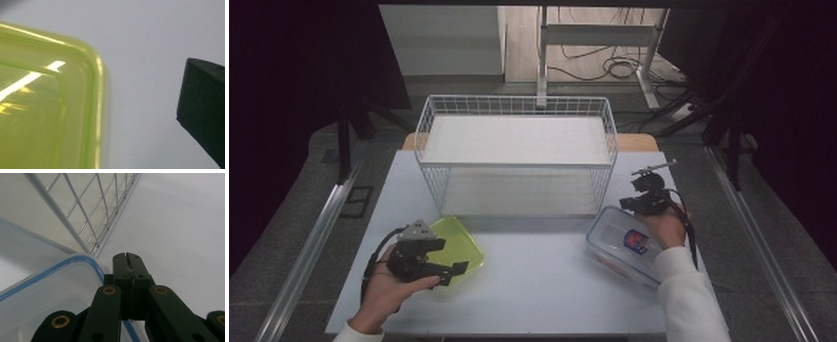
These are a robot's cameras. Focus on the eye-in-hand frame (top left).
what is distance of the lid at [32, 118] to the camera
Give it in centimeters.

around 18.4 centimeters

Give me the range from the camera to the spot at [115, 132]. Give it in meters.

around 0.203 meters

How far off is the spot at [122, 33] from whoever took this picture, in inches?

around 9.7 inches

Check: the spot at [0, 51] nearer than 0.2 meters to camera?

yep

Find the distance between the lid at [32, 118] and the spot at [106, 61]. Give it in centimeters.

around 7.8 centimeters

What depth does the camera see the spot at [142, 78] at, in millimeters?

around 233 millimeters

